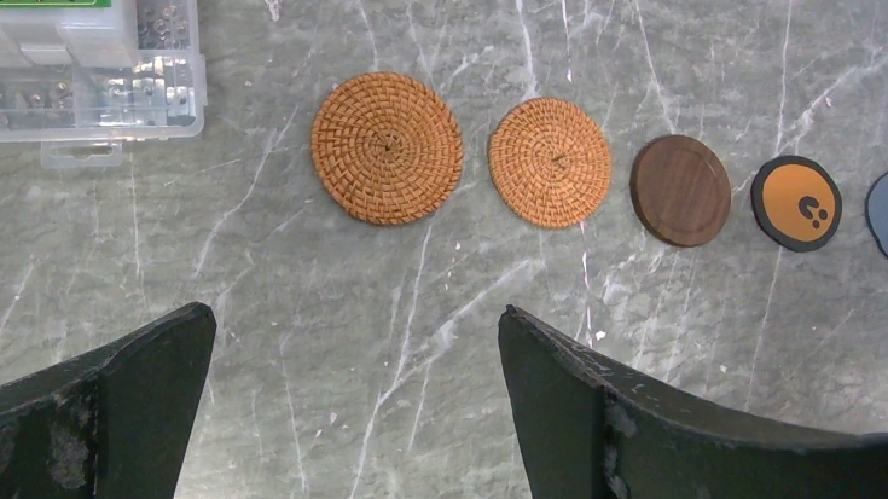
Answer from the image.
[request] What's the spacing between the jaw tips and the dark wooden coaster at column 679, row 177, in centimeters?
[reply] 36.7
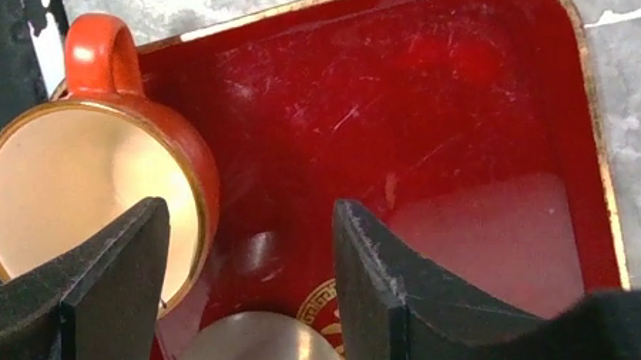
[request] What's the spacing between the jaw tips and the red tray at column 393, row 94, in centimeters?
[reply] 7.4
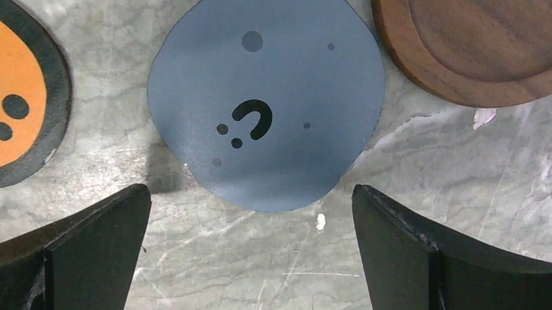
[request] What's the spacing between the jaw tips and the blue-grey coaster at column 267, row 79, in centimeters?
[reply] 4.4
